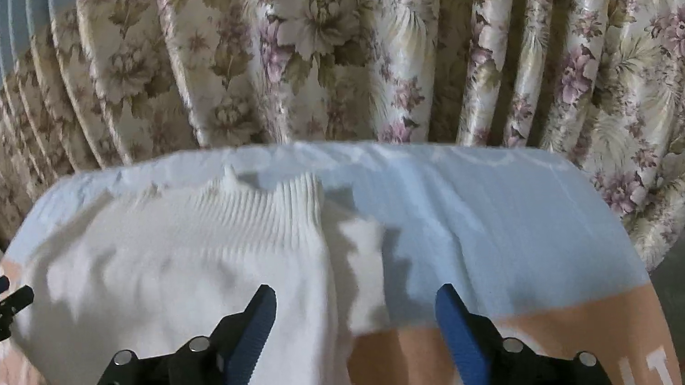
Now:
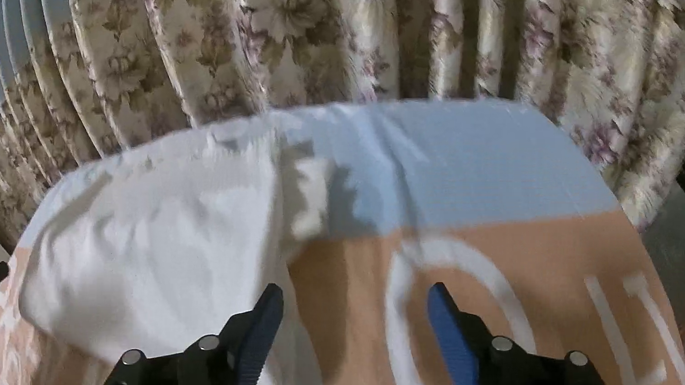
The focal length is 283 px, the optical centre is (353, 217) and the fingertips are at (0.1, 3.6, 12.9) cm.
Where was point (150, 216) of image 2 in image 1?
[160, 268]
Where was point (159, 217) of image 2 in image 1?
[171, 271]
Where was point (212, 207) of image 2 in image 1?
[237, 265]
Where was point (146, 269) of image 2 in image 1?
[159, 340]
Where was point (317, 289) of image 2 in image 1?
out of view
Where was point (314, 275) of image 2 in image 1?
[376, 376]
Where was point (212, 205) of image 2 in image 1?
[236, 262]
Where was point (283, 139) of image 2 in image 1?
[319, 186]
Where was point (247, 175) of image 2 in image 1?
[278, 228]
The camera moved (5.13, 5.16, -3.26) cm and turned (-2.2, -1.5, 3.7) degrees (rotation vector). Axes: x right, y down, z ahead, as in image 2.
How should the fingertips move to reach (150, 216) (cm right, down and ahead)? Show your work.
In image 1: (160, 268)
Lens distortion: too large to triangulate
Estimated depth: about 25.9 cm
Right of the camera: about -22.8 cm
Down from the camera: about -0.1 cm
Offset = (right, down, depth) - fingertips = (-22.8, -0.1, 25.9) - (0.1, 3.6, 12.9) = (-22.9, -3.7, 13.0) cm
Between the fingers? no
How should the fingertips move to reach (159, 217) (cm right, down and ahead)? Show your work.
In image 1: (171, 271)
Lens distortion: too large to triangulate
Estimated depth: about 25.5 cm
Right of the camera: about -21.0 cm
Down from the camera: about 0.0 cm
Offset = (right, down, depth) - fingertips = (-21.0, 0.0, 25.5) - (0.1, 3.6, 12.9) = (-21.1, -3.6, 12.6) cm
Between the fingers? no
